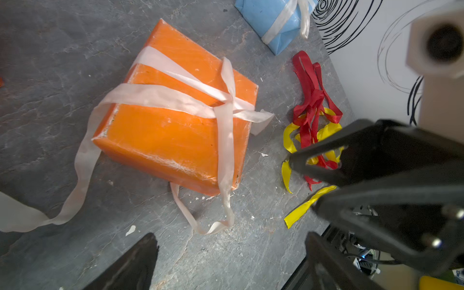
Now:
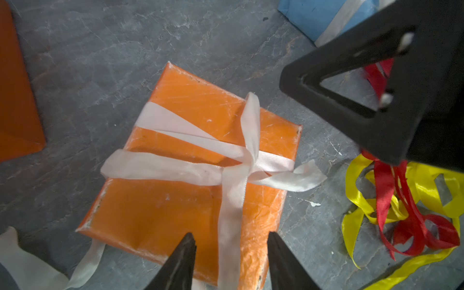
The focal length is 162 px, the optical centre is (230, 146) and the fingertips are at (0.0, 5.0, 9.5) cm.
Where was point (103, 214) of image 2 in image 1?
[118, 127]
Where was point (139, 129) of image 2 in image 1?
[142, 66]
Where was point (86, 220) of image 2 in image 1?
[102, 130]
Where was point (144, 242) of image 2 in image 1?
[154, 150]
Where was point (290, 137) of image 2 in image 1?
[252, 90]
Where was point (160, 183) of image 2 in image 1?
[163, 110]
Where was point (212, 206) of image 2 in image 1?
[203, 130]
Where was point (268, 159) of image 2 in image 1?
[239, 102]
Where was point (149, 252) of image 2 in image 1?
[159, 157]
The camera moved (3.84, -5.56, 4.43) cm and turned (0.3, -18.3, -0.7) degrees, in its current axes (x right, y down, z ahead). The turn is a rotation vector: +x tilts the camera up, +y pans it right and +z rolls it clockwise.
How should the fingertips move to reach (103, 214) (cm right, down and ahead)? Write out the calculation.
In image 1: (118, 127)
Lens distortion: small
Without the rotation = (118, 127) rotated by (-0.3, 18.3, 0.7) degrees = (183, 130)
Disparity in y = 130 − 214 = -84 px
Pixels from centre = 130 − 146 = -16 px
Depth = (focal length × move down − pixels from centre × move ahead) / disparity = (162 × (-5.56) − (-16) × 4.43) / (-84) = (-900.72 − (-70.88)) / (-84) = -829.84 / (-84) = 9.9 cm
Right of the camera ≈ -7.7 cm
Down from the camera ≈ 3.9 cm
From the fingertips = (right, down, depth) − fingertips = (-7.7, 3.9, 9.9) − (0.0, 5.0, 9.5) = (-7.7, -1.1, 0.4) cm
Is that point where the fingertips would close? no
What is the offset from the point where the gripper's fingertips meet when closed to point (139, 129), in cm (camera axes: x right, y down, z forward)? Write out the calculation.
In image 1: (142, 66)
Lens distortion: small
Without the rotation = (142, 66) rotated by (-0.3, 18.3, 0.7) degrees = (202, 75)
Disparity in x = 202 − 139 = 63 px
Pixels from centre = 202 − 230 = -28 px
Depth = (focal length × move right − pixels from centre × move ahead) / disparity = (162 × 3.84 − (-28) × 4.43) / 63 = (622.08 − (-124.04)) / 63 = 746.12 / 63 = 11.8 cm
Right of the camera = (x − centre x) × depth / focal length = (139 − 230) × 11.8 / 162 = -6.6 cm
Down from the camera = (y − centre y) × depth / focal length = (129 − 146) × 11.8 / 162 = -1.2 cm
From the fingertips = (right, down, depth) − fingertips = (-6.6, -1.2, 11.8) − (0.0, 5.0, 9.5) = (-6.6, -6.2, 2.3) cm
Is that point where the fingertips would close? no
